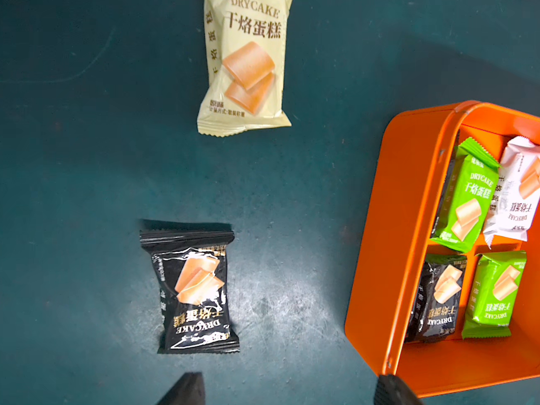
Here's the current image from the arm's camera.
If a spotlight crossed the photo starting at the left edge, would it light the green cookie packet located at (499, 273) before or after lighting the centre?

after

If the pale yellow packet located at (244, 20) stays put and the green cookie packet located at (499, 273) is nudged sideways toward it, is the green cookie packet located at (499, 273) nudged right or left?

left

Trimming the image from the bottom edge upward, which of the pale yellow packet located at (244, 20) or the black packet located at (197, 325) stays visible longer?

the pale yellow packet

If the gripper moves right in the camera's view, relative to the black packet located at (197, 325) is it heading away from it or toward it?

away from it

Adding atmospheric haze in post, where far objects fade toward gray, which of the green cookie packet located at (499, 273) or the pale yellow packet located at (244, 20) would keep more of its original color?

the pale yellow packet

